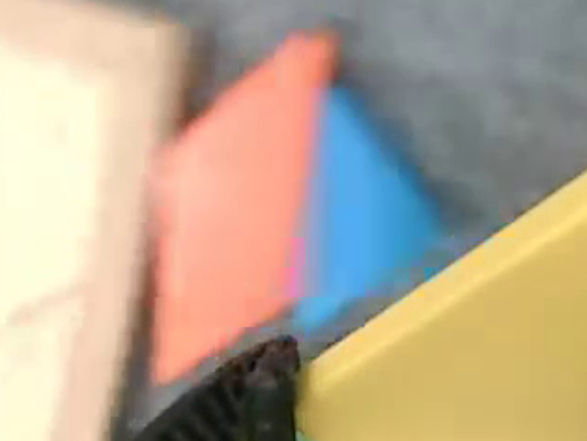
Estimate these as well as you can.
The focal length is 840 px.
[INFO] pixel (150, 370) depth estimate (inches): 7
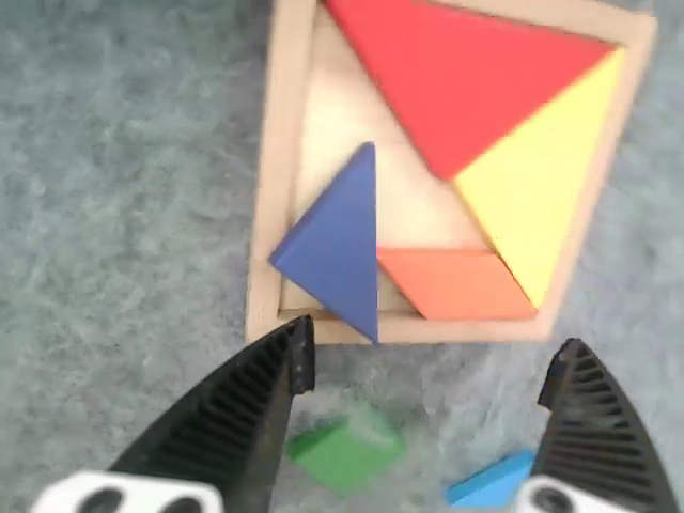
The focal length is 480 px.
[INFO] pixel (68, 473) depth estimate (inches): 7
